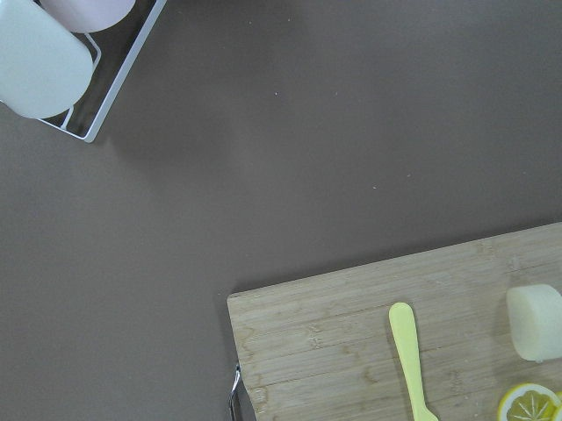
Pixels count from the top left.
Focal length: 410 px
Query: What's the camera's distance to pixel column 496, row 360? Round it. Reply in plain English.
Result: Pixel column 496, row 360 sits about 37 cm away.
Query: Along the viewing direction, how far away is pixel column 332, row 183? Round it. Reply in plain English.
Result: Roughly 40 cm from the viewpoint.
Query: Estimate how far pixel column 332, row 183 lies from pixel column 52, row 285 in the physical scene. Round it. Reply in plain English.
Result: They're about 29 cm apart.
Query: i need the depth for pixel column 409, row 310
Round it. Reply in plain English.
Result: 37 cm, roughly.
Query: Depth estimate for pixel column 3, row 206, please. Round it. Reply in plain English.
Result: Roughly 40 cm.
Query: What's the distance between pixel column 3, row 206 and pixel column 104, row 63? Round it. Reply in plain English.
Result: I'd say 17 cm.
